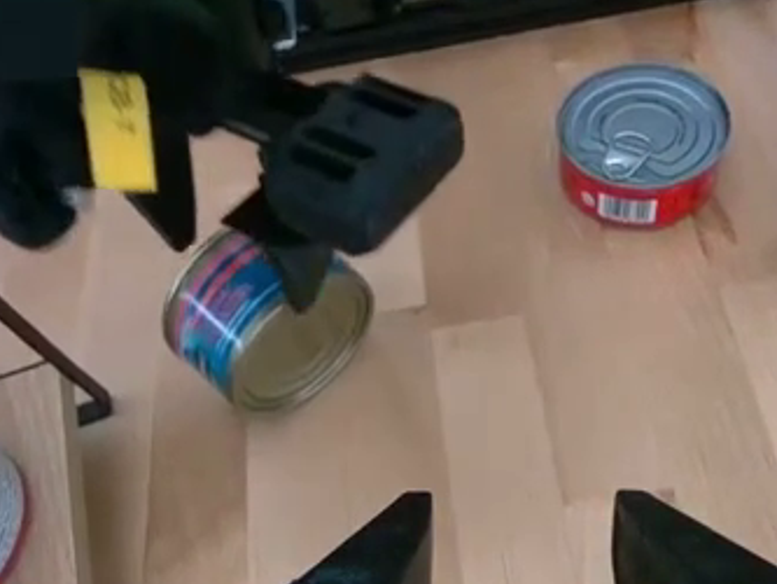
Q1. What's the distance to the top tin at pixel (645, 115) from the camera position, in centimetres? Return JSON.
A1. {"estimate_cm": 38.1}

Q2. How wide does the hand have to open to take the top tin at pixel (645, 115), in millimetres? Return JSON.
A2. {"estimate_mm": 83}

